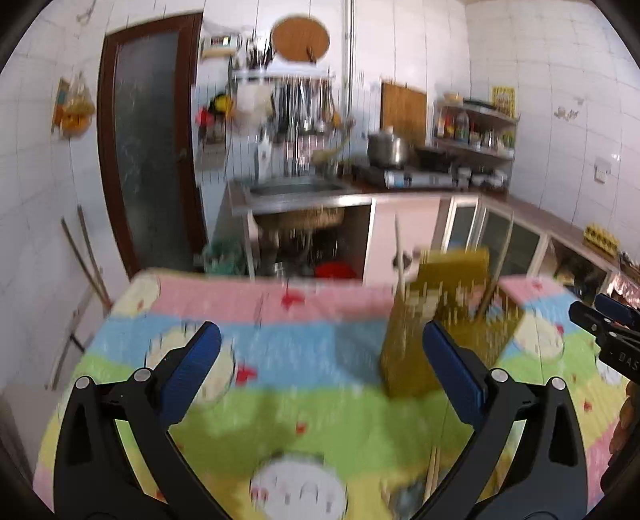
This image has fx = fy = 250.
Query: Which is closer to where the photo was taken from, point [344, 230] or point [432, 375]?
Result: Point [432, 375]
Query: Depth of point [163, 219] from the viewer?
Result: 4.2 ft
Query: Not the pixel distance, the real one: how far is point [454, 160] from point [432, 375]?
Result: 5.1 ft
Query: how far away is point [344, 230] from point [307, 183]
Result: 1.1 ft
